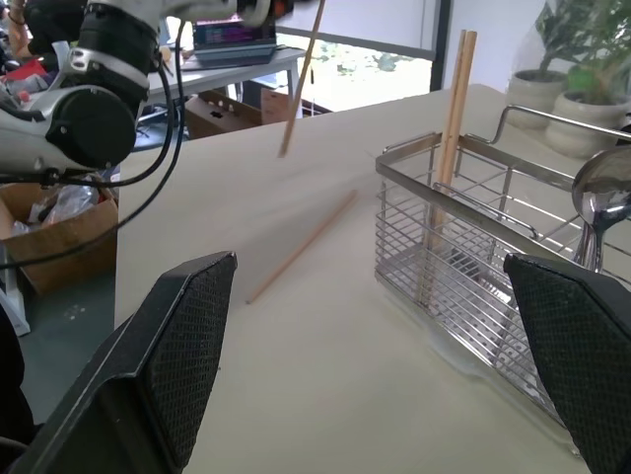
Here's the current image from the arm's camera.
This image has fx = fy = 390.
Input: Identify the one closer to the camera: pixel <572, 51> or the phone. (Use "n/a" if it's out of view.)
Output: n/a
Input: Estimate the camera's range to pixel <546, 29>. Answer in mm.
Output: 587
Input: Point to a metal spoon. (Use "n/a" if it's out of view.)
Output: <603, 193>
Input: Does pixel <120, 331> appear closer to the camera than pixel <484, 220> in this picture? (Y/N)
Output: Y
